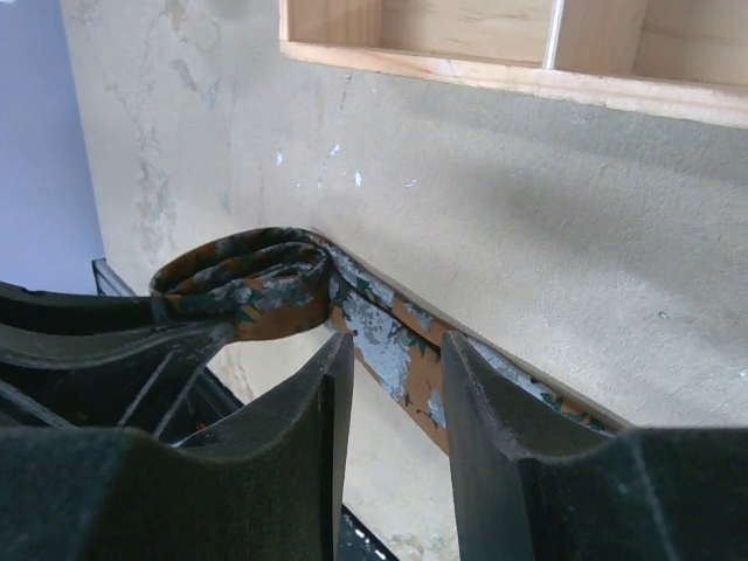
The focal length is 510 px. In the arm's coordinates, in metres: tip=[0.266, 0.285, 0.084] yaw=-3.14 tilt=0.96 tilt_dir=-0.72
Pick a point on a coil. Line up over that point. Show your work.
Coil: pixel (249, 281)
Spot straight below the gripper: (533, 287)
Error right in the picture ≈ -0.125 m
Error up in the picture ≈ -0.014 m
Picture right, in the arm's axes = (cos(yaw), sin(yaw)) = (cos(-3.14), sin(-3.14)) = (-1.000, -0.002)
Picture up, in the arm's axes = (-sin(yaw), cos(yaw)) = (0.002, -1.000)
Move = error right · picture right + error up · picture up = -0.125 · (-1.000, -0.002) + (-0.014) · (0.002, -1.000) = (0.125, 0.014) m
Goal = tip + move = (0.266, 0.285) + (0.125, 0.014) = (0.391, 0.299) m
Length of the move = √(0.125² + 0.014²) = 0.126 m
Lined up before moving (within 0.02 m)? 0.126 ≥ 0.02, so no
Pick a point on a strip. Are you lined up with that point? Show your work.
Strip: pixel (401, 351)
Spot straight below the gripper: (533, 287)
Error right in the picture ≈ -0.063 m
Error up in the picture ≈ -0.045 m
Picture right, in the arm's axes = (cos(yaw), sin(yaw)) = (cos(-3.14), sin(-3.14)) = (-1.000, -0.002)
Picture up, in the arm's axes = (-sin(yaw), cos(yaw)) = (0.002, -1.000)
Move = error right · picture right + error up · picture up = -0.063 · (-1.000, -0.002) + (-0.045) · (0.002, -1.000) = (0.063, 0.045) m
Goal = tip + move = (0.266, 0.285) + (0.063, 0.045) = (0.329, 0.330) m
Length of the move = √(0.063² + 0.045²) = 0.077 m
Lined up (within 0.02 m)? 0.077 ≥ 0.02, so no
